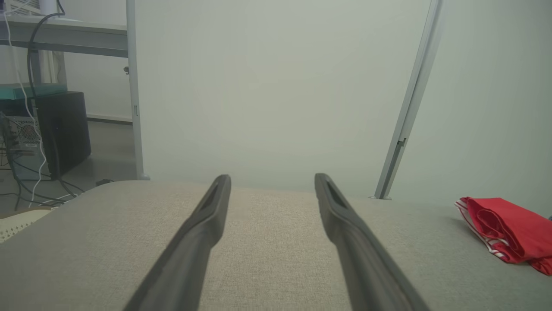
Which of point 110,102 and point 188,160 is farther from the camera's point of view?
point 110,102

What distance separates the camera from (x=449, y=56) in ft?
2.437

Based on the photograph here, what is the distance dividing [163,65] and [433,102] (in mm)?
987

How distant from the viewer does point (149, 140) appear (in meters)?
0.761

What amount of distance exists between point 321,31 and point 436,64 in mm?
441

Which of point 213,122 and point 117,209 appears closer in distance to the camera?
point 117,209

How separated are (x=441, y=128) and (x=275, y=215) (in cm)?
81.4

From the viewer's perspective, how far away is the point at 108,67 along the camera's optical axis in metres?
2.433

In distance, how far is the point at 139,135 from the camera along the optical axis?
0.747m

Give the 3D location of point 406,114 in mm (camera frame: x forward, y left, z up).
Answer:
(815, -493, 195)

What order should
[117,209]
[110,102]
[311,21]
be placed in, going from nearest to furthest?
[117,209]
[311,21]
[110,102]

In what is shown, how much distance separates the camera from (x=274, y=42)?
688 millimetres

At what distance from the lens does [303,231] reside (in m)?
0.387

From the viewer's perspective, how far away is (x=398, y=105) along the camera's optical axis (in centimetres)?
79.8

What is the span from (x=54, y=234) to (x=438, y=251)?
65.5 centimetres

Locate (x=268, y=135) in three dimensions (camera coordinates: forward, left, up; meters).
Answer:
(0.791, 0.036, 0.109)

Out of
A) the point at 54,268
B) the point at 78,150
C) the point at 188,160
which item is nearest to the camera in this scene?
the point at 54,268

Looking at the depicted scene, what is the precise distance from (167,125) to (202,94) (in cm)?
17.2

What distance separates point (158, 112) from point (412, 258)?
82.4 centimetres

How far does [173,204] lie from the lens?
1.399 feet

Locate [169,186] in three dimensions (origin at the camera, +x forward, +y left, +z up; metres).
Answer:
(0.501, 0.260, -0.052)

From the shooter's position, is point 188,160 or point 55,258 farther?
point 188,160

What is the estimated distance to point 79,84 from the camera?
246.2 centimetres
